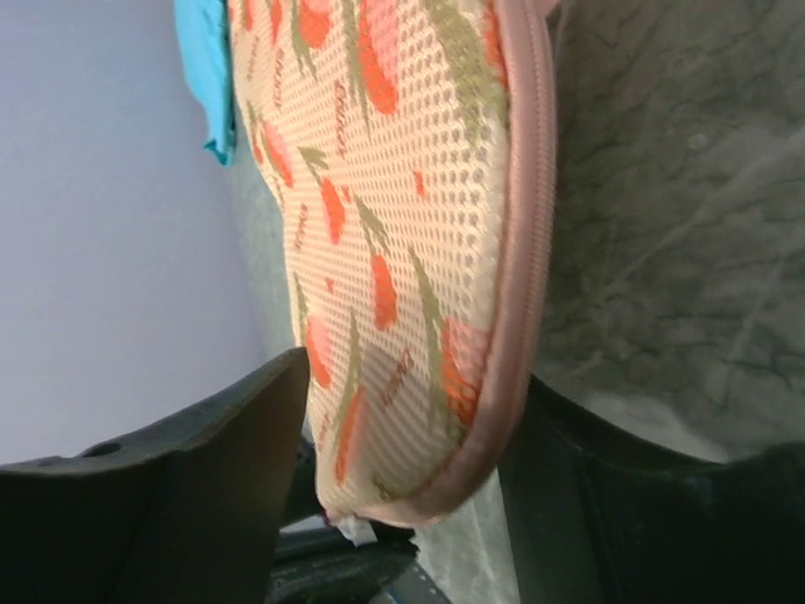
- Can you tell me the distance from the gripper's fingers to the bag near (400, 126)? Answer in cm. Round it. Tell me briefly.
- 7 cm away.
